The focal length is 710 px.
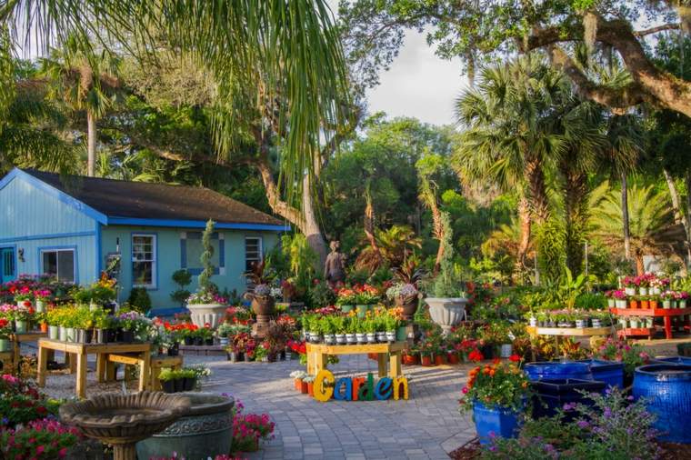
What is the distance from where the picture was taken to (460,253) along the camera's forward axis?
115 feet

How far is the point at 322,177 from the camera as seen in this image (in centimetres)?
328

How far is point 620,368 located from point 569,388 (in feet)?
3.75

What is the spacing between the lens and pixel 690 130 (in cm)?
1733

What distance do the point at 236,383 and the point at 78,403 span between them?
19.7 ft

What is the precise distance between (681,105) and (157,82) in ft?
64.1

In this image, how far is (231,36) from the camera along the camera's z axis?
3.43 meters

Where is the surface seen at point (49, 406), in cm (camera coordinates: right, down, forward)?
(-249, 149, 601)

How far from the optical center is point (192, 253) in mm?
22297

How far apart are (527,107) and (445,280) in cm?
643

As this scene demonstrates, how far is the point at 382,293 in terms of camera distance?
18.8 meters

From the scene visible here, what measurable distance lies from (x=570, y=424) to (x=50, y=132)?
1659cm

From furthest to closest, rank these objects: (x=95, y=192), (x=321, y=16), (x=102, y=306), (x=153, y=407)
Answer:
(x=95, y=192), (x=102, y=306), (x=153, y=407), (x=321, y=16)

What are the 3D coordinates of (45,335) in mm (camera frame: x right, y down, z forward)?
(-4496, 1571, 10672)

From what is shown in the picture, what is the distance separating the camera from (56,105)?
2444 cm

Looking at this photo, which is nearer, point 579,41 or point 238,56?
point 238,56

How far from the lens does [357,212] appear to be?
116 feet

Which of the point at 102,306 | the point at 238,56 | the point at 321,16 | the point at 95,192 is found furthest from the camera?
the point at 95,192

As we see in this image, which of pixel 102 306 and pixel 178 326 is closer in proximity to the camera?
pixel 102 306

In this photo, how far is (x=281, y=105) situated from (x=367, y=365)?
365 inches

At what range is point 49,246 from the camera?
21391 mm

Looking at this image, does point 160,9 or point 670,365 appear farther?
point 670,365

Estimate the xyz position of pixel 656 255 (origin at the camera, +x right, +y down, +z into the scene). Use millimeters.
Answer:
(12858, 1032, 29453)
